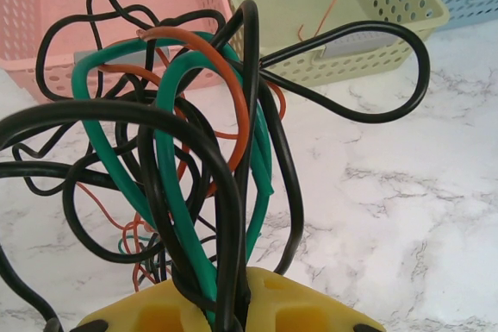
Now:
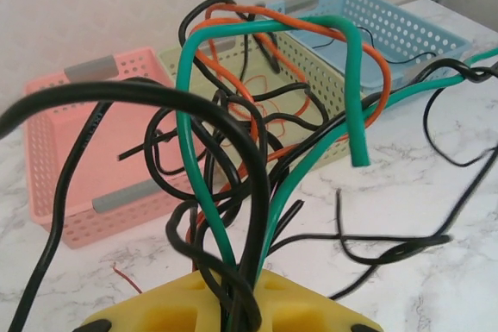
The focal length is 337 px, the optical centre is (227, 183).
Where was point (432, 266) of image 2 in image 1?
[445, 214]
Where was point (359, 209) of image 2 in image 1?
[384, 136]
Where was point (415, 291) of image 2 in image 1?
[421, 235]
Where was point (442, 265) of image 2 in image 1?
[457, 215]
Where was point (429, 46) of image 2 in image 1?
out of view
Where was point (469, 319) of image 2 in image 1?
[468, 275]
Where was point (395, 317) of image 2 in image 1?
[392, 258]
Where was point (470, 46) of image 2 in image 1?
out of view
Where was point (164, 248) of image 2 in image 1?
hidden
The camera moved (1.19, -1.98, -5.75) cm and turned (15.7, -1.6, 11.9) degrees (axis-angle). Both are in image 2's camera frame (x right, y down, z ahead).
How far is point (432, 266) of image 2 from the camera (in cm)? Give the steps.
Same point in image 1: (445, 214)
Lens distortion: small
With the camera's turn undone = (445, 214) rotated by (-15.7, 1.6, -11.9) degrees = (481, 261)
Shift in x = 481 − 432 = 49 px
Pixels from centre = 481 − 227 = 254 px
Depth = (focal length × move right − pixels from centre × move ahead) / shift = (337 × 1.19 − 254 × (-5.75)) / 49 = (401.03 − (-1460.5)) / 49 = 1861.53 / 49 = 38.0 cm
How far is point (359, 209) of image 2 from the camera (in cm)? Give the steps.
Same point in image 1: (384, 136)
Lens distortion: small
With the camera's turn undone = (384, 136) rotated by (-15.7, 1.6, -11.9) degrees = (390, 196)
Shift in x = 390 − 359 = 31 px
Pixels from centre = 390 − 227 = 163 px
Depth = (focal length × move right − pixels from centre × move ahead) / shift = (337 × 1.19 − 163 × (-5.75)) / 31 = (401.03 − (-937.25)) / 31 = 1338.28 / 31 = 43.2 cm
